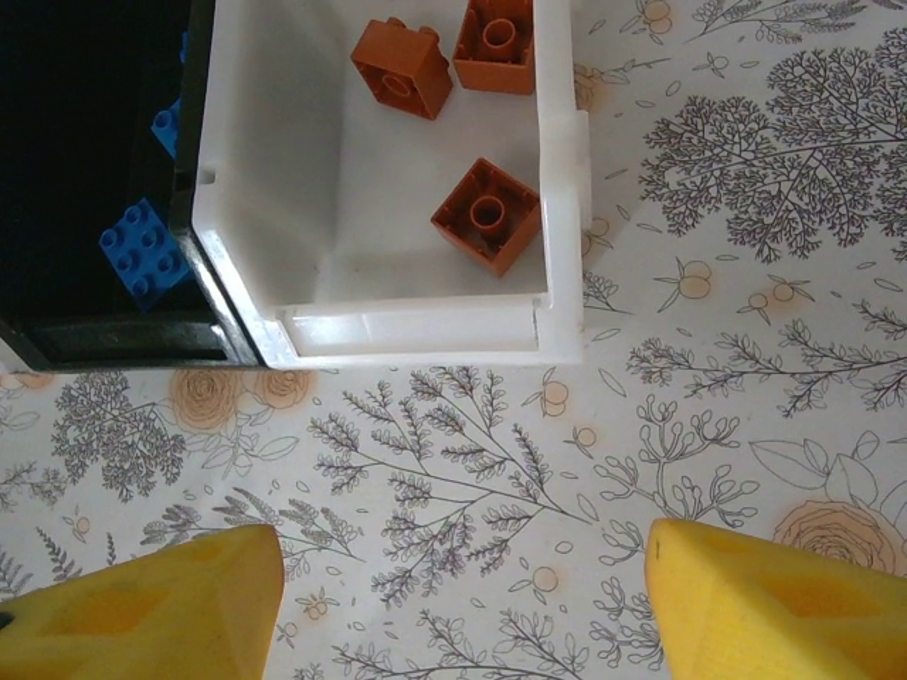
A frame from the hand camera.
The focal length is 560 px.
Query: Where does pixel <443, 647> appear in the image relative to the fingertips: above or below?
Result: Below
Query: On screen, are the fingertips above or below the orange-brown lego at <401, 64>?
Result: Below
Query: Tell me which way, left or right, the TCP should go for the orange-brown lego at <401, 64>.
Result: Left
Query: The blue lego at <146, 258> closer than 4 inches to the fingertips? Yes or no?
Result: No
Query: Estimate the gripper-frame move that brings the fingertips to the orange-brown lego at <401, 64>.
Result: 0.9 inches to the left, then 3.1 inches up, then 6.9 inches forward
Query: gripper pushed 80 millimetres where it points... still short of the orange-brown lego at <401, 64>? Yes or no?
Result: Yes
